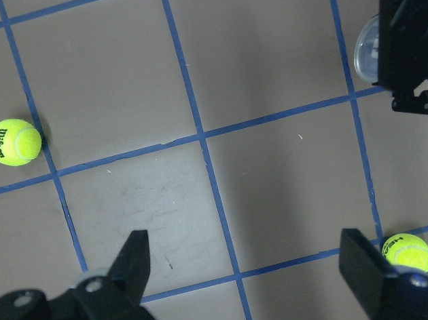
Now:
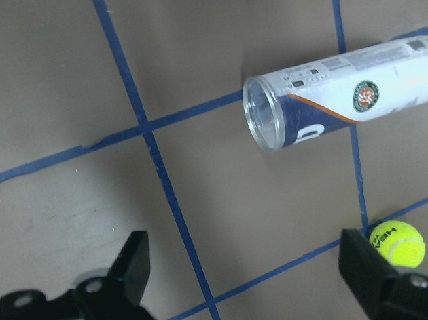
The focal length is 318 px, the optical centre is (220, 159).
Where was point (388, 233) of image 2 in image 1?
[396, 241]
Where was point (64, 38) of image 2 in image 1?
[159, 78]
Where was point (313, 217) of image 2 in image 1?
[328, 220]
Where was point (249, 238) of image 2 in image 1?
[272, 228]
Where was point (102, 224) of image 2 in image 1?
[167, 197]
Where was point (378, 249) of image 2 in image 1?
[385, 254]
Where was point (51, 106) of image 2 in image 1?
[147, 118]
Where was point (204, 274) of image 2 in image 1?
[235, 251]
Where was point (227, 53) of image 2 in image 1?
[259, 89]
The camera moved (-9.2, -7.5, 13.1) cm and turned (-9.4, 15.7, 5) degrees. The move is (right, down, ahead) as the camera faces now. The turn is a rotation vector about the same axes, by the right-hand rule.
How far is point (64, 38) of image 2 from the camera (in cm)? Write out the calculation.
In image 1: (159, 78)
Lens distortion: small
Without the rotation = (159, 78) rotated by (9.4, -15.7, -5) degrees = (43, 18)
Disparity in x = 43 - 64 = -21 px
Pixels from centre = 43 - 220 = -177 px
Depth = (focal length · move right - pixels from centre · move ahead) / disparity = (318 · (-9.2) - (-177) · 13.1) / (-21) = (-2925.6 - (-2318.7)) / (-21) = -606.9 / (-21) = 28.9 cm
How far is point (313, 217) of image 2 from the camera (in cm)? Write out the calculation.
In image 1: (328, 220)
Lens distortion: small
Without the rotation = (328, 220) rotated by (9.4, -15.7, -5) degrees = (238, 160)
Disparity in x = 238 - 313 = -75 px
Pixels from centre = 238 - 220 = 18 px
Depth = (focal length · move right - pixels from centre · move ahead) / disparity = (318 · (-9.2) - 18 · 13.1) / (-75) = (-2925.6 - 235.8) / (-75) = -3161.4 / (-75) = 42.2 cm
